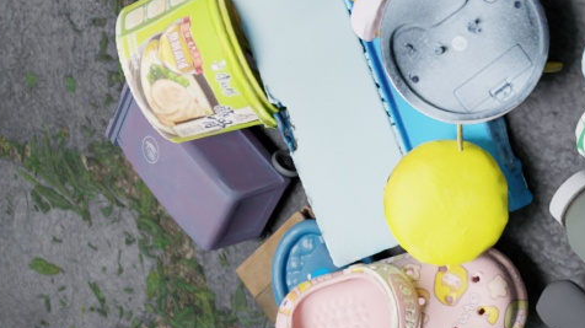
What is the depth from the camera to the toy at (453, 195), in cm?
82.7
